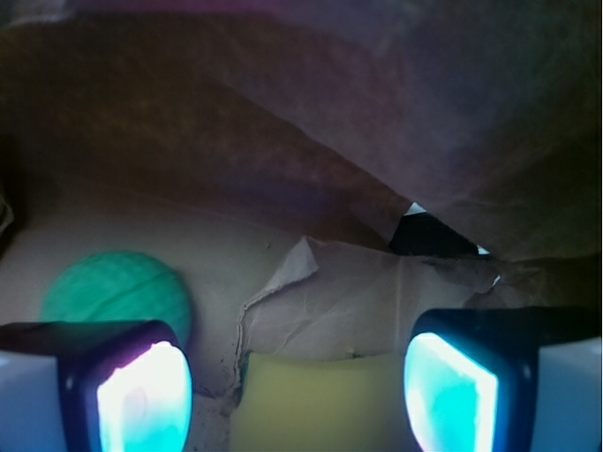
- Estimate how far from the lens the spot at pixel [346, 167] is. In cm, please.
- Approx. 12.2 centimeters
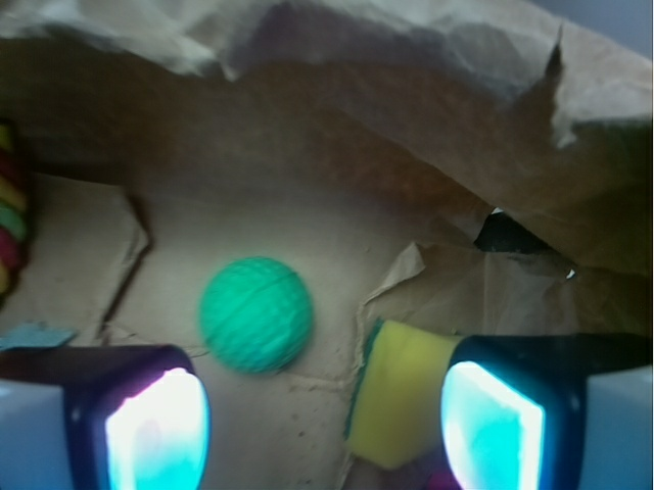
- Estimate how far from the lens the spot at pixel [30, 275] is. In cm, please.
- Approx. 14.1 centimeters
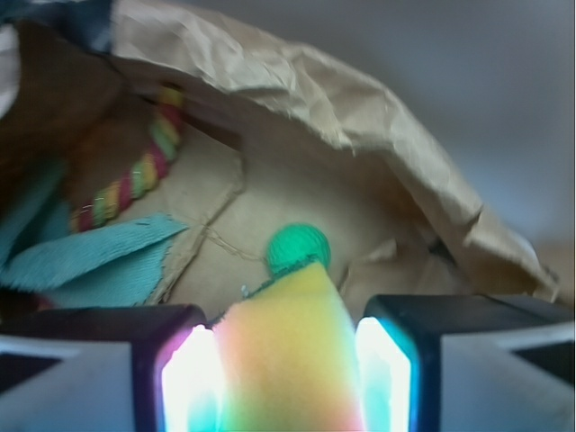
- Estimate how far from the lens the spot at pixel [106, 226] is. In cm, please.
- Approx. 17.7 centimeters
